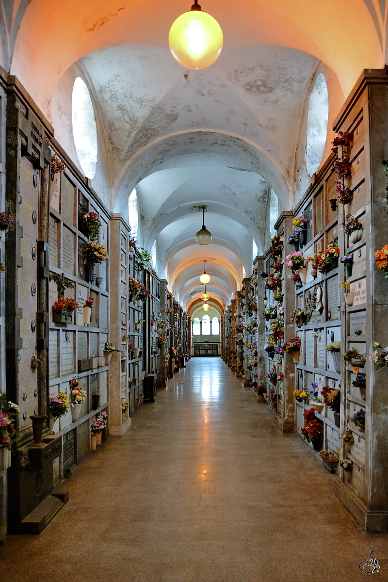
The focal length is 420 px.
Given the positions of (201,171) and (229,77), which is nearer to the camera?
(229,77)

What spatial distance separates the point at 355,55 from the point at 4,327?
422 cm

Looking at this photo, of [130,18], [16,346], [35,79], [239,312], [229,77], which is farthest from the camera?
[239,312]

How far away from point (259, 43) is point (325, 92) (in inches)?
54.9

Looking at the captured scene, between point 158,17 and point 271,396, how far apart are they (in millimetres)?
7544

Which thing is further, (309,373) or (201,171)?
(201,171)

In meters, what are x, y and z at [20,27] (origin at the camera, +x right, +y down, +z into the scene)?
(-1.52, -2.31, 3.67)

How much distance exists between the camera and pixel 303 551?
328 centimetres

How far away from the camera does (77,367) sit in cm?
553

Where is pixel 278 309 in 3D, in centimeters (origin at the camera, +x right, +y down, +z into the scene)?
(169, 37, 842)

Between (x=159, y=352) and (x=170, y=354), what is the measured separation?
10.6ft

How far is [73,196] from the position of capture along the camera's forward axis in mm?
5598

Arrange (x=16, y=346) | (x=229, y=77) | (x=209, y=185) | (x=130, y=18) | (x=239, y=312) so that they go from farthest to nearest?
1. (x=239, y=312)
2. (x=209, y=185)
3. (x=229, y=77)
4. (x=130, y=18)
5. (x=16, y=346)

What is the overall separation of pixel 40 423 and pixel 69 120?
12.7ft

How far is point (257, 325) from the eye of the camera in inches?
479

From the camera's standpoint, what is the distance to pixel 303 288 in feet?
22.6

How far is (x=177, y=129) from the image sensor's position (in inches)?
306

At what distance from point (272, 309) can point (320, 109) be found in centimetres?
406

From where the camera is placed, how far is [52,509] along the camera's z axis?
3910 mm

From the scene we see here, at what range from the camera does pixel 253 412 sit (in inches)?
371

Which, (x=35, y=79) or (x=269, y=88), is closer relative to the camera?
(x=35, y=79)

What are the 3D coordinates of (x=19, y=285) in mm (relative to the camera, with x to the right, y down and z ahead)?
(-1523, -49, 3656)

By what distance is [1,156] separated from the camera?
347 cm
